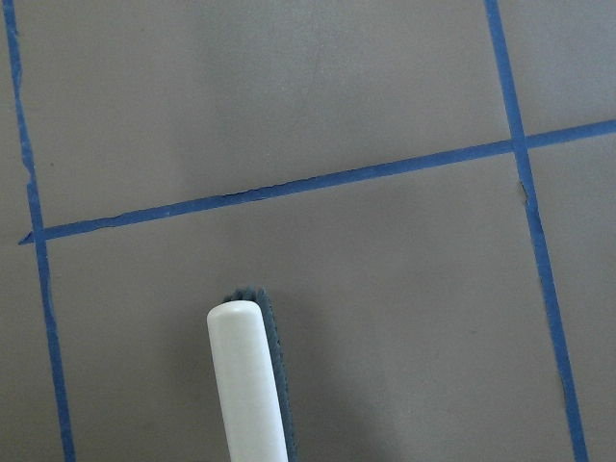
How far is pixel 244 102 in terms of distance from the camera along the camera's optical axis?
0.369m

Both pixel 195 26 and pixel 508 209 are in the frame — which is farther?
pixel 195 26

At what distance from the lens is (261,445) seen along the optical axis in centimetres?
29.9

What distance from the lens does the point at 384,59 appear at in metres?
0.361

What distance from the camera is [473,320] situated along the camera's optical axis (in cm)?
34.9

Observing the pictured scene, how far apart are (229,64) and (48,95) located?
16.0 centimetres

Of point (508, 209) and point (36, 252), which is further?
point (36, 252)

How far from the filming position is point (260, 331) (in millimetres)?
307

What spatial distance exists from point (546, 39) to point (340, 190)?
7.96 inches

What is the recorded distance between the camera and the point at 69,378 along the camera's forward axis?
0.371m

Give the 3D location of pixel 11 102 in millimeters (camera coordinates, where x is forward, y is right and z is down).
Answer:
(384, -258, -110)

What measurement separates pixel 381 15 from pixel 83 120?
0.265 meters

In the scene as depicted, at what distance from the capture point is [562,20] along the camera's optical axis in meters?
0.352

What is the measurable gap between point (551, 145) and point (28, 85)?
43.9 cm

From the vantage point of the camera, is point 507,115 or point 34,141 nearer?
point 507,115

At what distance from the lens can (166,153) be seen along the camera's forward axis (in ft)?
1.220

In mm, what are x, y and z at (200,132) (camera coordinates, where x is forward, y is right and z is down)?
(370, -90, -81)

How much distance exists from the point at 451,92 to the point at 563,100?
8.7 centimetres

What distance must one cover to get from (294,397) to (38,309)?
228 millimetres

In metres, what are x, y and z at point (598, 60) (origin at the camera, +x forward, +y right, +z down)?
(0.349, 0.228, -0.134)

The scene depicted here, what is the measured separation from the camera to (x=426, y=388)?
0.350m
